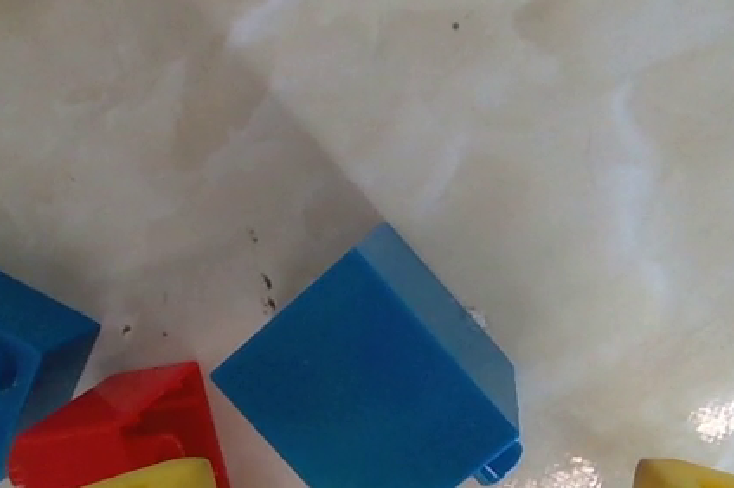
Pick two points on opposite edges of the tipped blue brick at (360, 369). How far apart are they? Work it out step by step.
Real size ≈ 3.8 cm
Endpoints: (297, 298), (461, 484)
Size in pixels = √((461 - 297)² + (484 - 298)²) = 248 px
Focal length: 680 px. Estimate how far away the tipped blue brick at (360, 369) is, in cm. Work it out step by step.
Distance = focal length × real size / size in pixels = 680 × 3.8 / 248 = 10.4 cm
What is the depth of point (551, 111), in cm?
12.6
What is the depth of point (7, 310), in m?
0.130
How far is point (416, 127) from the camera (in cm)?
12.9
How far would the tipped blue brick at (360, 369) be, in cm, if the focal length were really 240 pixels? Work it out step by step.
Distance = focal length × real size / size in pixels = 240 × 3.8 / 248 = 3.7 cm
